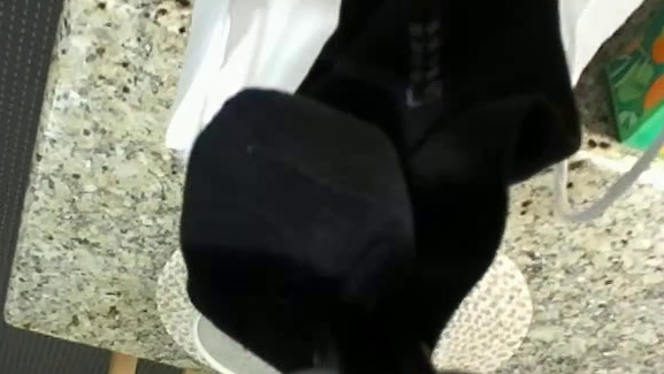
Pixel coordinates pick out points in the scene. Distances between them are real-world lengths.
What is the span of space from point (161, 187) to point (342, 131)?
1.903 ft

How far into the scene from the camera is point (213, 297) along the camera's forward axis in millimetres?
165

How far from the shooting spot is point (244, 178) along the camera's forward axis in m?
0.16

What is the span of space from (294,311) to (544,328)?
0.76 metres

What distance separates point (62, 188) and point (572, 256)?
45.7cm

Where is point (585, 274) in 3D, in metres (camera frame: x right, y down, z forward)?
(0.227, 0.082, 0.802)

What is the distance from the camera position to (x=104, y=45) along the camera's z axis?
0.61 m

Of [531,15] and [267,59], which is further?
[267,59]

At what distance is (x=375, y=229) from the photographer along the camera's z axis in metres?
0.15

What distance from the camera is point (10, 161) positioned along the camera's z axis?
2137mm

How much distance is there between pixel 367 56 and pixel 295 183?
0.04m

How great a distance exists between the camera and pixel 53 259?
817mm

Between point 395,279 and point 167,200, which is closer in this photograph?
point 395,279

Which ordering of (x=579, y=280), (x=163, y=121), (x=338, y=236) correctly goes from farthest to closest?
(x=579, y=280) → (x=163, y=121) → (x=338, y=236)

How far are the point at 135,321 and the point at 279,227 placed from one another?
78.1 cm

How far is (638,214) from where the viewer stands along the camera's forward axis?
2.423 feet

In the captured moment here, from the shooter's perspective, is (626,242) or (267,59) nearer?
(267,59)

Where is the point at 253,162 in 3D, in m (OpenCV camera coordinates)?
(-0.015, -0.005, 0.161)

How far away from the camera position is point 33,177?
0.72 m

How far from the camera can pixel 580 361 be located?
919 mm

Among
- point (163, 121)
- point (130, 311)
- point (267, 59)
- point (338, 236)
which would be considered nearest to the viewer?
point (338, 236)

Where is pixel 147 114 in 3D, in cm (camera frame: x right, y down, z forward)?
(-14.6, -5.7, 66.2)
